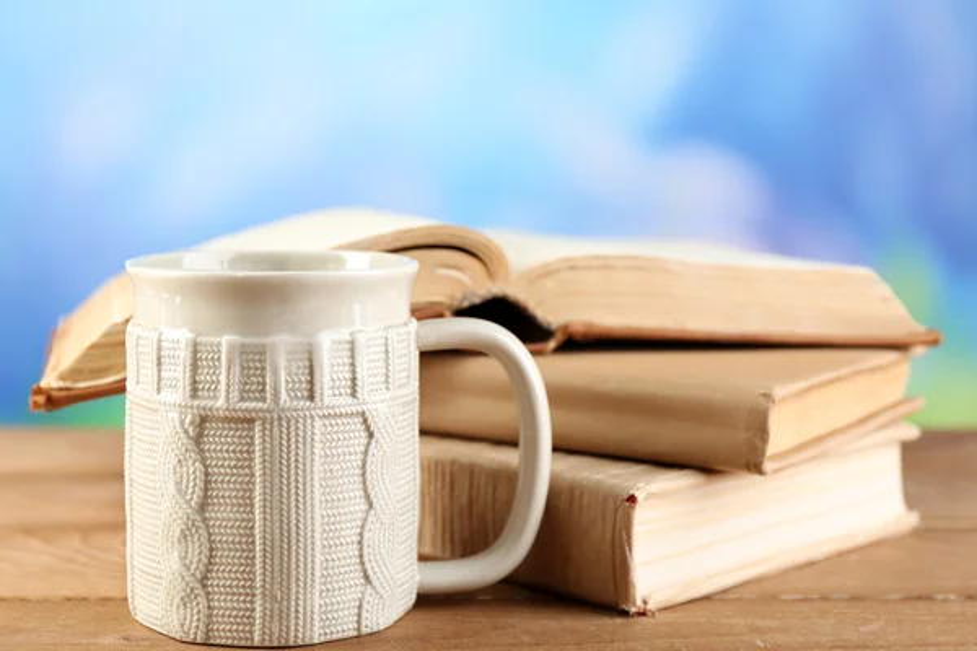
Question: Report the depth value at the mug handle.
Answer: 630 mm

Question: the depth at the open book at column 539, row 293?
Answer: 710 mm

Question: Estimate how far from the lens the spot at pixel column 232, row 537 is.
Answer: 586 mm

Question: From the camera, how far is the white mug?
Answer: 583 mm

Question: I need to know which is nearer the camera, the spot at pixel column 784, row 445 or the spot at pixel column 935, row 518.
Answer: the spot at pixel column 784, row 445

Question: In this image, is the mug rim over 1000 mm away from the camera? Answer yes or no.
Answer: no

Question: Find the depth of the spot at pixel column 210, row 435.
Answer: 585 mm

